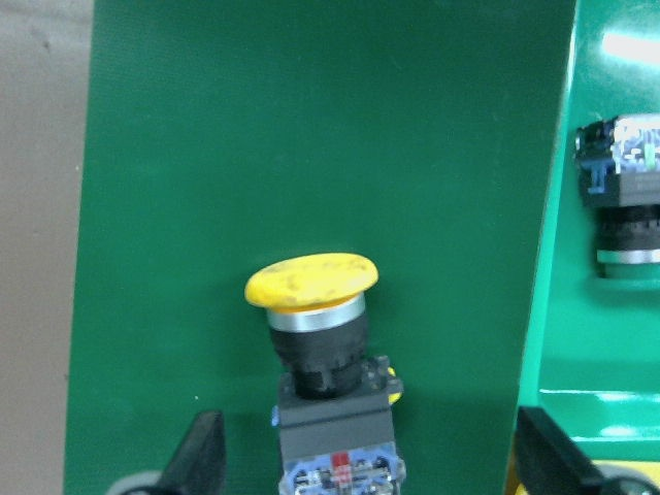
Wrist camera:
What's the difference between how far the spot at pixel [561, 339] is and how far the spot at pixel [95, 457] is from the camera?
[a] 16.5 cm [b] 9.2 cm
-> b
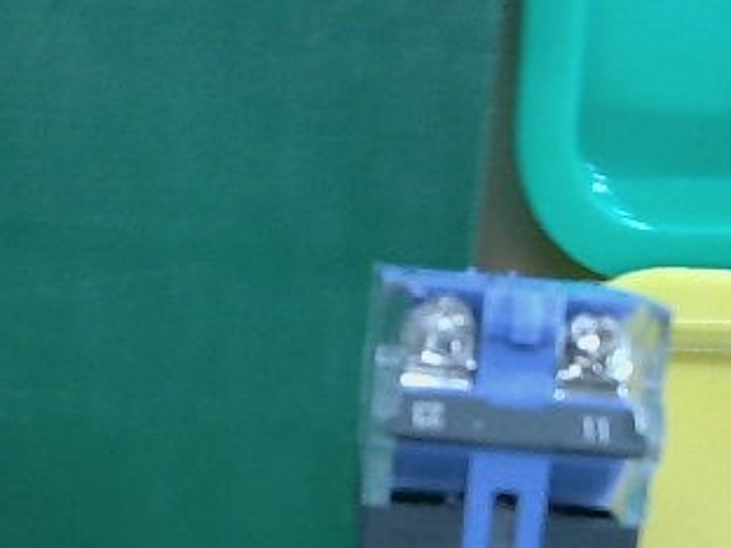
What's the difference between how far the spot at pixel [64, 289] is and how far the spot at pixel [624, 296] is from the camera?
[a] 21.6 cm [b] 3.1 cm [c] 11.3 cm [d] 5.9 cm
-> d
